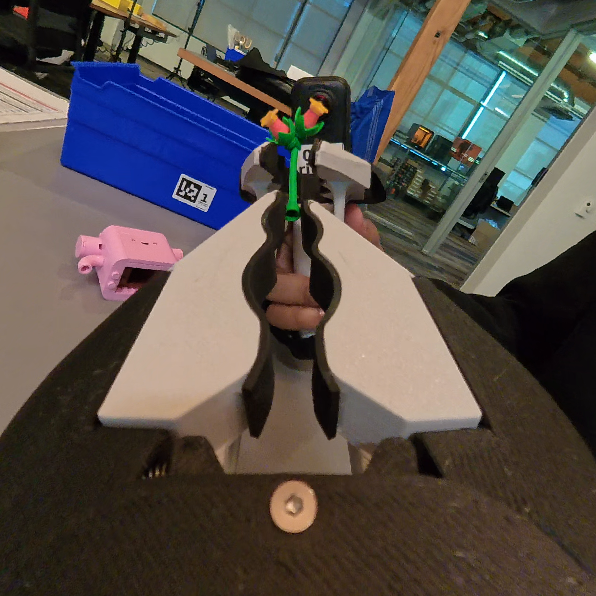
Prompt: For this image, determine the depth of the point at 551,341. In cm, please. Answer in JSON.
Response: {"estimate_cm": 36.8}

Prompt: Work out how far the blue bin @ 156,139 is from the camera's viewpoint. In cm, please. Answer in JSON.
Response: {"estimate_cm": 37.4}

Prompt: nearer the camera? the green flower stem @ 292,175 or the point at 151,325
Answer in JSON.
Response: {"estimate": "point at 151,325"}

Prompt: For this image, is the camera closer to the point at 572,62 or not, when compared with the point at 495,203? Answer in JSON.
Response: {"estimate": true}

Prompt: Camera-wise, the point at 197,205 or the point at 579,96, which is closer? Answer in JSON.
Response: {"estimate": "point at 197,205"}

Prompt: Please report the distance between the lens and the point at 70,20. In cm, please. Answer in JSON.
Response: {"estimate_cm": 182.0}

